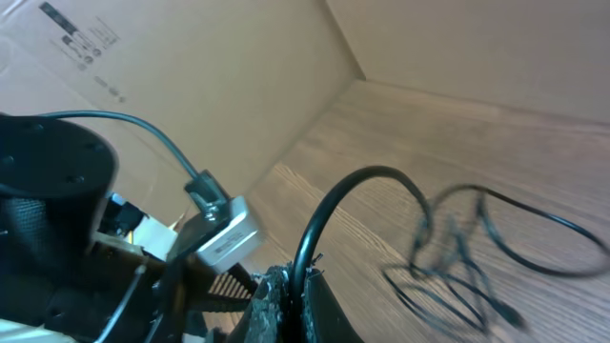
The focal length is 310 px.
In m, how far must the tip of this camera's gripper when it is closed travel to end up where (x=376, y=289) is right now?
0.51

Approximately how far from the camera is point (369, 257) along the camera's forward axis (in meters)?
0.60

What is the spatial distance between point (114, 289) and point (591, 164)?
0.65 m

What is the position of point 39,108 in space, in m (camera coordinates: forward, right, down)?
(0.671, -0.576, -0.136)

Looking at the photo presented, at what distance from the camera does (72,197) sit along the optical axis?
0.14 metres

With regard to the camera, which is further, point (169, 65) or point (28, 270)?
point (169, 65)

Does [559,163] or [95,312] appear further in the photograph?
[559,163]

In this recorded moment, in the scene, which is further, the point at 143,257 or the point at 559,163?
the point at 559,163

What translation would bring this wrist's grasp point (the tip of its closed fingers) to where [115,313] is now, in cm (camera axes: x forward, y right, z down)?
(9.1, -11.3, 5.3)

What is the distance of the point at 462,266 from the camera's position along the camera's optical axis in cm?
49.7

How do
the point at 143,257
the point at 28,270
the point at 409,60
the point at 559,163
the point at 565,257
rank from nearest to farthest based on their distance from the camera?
the point at 28,270
the point at 143,257
the point at 565,257
the point at 559,163
the point at 409,60

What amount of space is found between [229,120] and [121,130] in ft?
0.90

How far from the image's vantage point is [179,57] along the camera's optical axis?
0.77m

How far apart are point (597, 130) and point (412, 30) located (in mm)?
378

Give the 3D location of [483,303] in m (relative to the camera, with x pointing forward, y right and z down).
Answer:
(0.450, 0.267, 0.196)

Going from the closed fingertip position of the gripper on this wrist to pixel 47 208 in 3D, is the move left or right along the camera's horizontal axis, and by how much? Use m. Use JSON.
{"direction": "left", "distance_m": 0.114}

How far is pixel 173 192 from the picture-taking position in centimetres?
88.0

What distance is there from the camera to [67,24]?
0.65 metres

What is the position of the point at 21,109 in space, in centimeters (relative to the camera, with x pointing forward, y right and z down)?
(65.6, -60.2, -13.1)

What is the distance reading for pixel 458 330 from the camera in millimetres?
447

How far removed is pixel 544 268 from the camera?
1.425ft

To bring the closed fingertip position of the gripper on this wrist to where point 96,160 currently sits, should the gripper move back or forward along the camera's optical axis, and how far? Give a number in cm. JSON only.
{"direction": "forward", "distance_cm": 6.6}

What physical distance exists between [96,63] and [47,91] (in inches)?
4.67

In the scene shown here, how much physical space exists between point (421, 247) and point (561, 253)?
196mm

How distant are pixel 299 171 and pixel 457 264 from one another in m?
0.50

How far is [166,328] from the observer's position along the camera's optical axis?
17.6cm

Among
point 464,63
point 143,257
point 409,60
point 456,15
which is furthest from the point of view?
point 409,60
